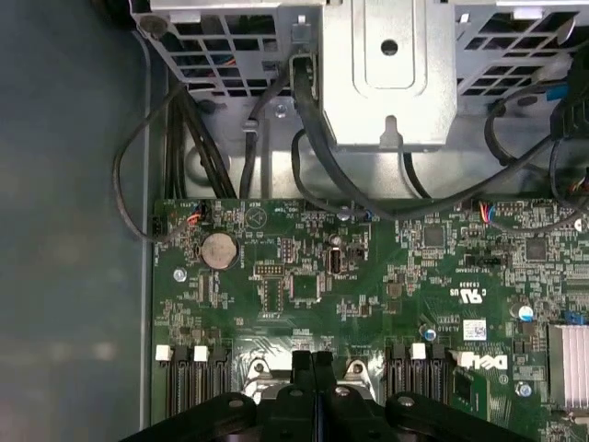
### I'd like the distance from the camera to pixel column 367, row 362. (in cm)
about 20.6 cm

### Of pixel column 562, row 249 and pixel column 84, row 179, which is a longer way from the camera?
pixel column 562, row 249

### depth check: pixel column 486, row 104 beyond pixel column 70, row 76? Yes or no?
yes

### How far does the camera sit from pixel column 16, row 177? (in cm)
about 11.1 cm

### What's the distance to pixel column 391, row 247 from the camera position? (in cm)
about 20.9 cm

